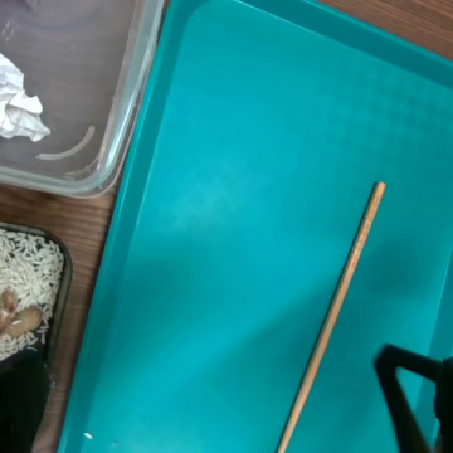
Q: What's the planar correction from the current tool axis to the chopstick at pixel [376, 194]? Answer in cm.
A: right: 11.0 centimetres, down: 5.1 centimetres
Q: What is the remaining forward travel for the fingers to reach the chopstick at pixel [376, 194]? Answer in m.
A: about 0.243 metres
